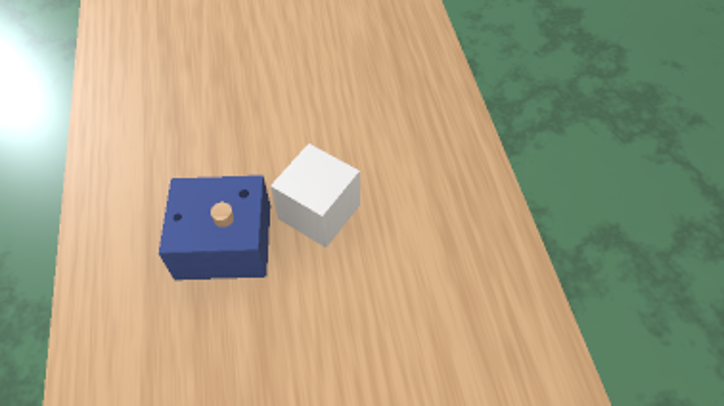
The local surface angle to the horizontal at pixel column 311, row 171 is 0°.
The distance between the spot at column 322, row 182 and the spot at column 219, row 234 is 0.08 m.
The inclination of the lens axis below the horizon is 58°.
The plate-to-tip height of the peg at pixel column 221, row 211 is 0.01 m.
